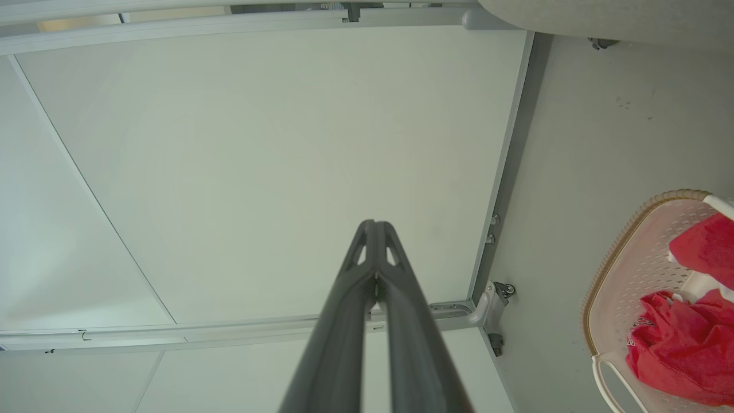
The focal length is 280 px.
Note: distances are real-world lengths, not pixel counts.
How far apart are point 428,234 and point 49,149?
1.09 m

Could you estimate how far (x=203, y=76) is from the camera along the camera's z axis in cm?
64.7

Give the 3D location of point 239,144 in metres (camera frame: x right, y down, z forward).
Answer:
(-0.329, -0.159, 0.736)

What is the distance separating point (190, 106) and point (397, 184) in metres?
0.57

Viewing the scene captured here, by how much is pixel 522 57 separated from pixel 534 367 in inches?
34.11

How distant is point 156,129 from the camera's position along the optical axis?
69.7 cm

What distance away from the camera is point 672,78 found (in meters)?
0.41

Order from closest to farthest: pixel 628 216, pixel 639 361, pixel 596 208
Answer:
1. pixel 639 361
2. pixel 628 216
3. pixel 596 208

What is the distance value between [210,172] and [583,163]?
915mm

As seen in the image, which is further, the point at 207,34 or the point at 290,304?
the point at 290,304

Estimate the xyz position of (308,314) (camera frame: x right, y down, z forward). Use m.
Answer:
(-0.220, 0.428, 1.099)

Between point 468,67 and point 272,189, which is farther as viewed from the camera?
point 272,189

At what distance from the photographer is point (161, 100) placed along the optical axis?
665 millimetres

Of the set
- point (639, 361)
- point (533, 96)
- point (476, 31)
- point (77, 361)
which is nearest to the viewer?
point (639, 361)

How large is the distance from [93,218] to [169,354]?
1.747ft

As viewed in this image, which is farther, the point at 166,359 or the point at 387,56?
the point at 166,359

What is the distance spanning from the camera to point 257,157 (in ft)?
2.49

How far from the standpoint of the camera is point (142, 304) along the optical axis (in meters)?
1.01

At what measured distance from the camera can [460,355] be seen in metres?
0.92

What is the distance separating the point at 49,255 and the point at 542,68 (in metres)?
1.57

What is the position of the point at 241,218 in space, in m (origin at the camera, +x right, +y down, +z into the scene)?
(-0.374, 0.041, 0.851)

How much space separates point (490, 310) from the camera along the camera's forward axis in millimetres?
1022

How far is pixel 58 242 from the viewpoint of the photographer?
33.14 inches
